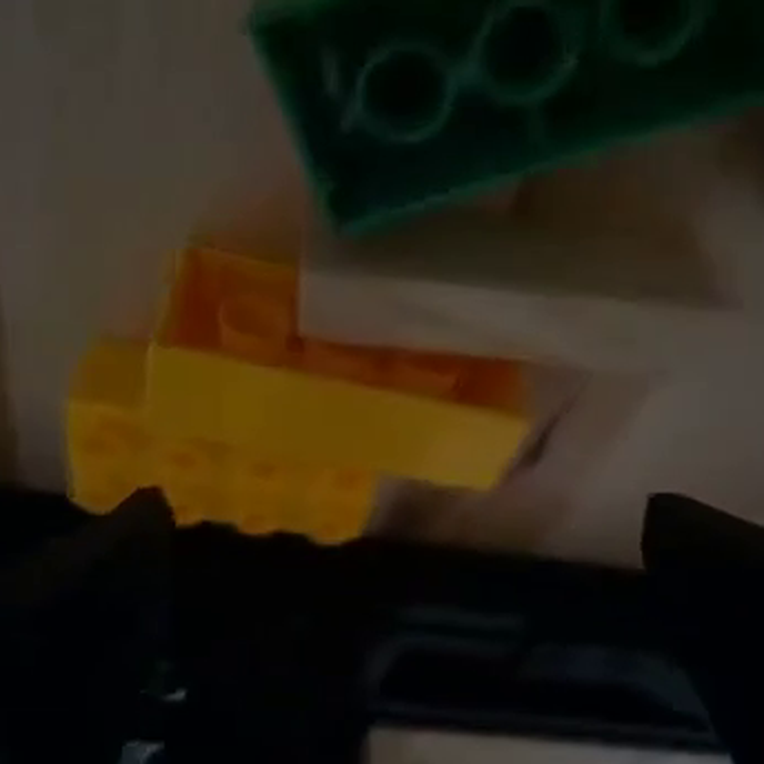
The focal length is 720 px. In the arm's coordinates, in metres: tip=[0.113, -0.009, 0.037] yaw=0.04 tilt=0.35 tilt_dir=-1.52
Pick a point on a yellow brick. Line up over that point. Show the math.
Yellow brick: pixel (312, 429)
Going straight down, the gripper lands at: (416, 442)
Offset right in the picture ~ -0.018 m
Offset up in the picture ~ 0.003 m
Picture right, in the arm's axes = (cos(yaw), sin(yaw)) = (cos(0.04), sin(0.04)) = (0.999, 0.040)
Picture up, in the arm's axes = (-sin(yaw), cos(yaw)) = (-0.040, 0.999)
Move = offset right * picture right + offset up * picture up = -0.018 * (0.999, 0.040) + 0.003 * (-0.040, 0.999) = (-0.018, 0.002) m
New position = tip + move = (0.113, -0.009) + (-0.018, 0.002) = (0.095, -0.007) m
Distance to move = sqrt((-0.018)**2 + 0.002**2) = 0.018 m
Lined up before the move (within 0.02 m)? 0.018 < 0.02, so yes
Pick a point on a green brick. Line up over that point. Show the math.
Green brick: pixel (531, 87)
Going straight down, the gripper lands at: (416, 442)
Offset right in the picture ~ 0.012 m
Offset up in the picture ~ 0.058 m
Picture right, in the arm's axes = (cos(yaw), sin(yaw)) = (cos(0.04), sin(0.04)) = (0.999, 0.040)
Picture up, in the arm's axes = (-sin(yaw), cos(yaw)) = (-0.040, 0.999)
Move = offset right * picture right + offset up * picture up = 0.012 * (0.999, 0.040) + 0.058 * (-0.040, 0.999) = (0.010, 0.058) m
New position = tip + move = (0.113, -0.009) + (0.010, 0.058) = (0.123, 0.049) m
Distance to move = sqrt(0.010**2 + 0.058**2) = 0.059 m
Lined up before the move (within 0.02 m)? 0.059 >= 0.02, so no
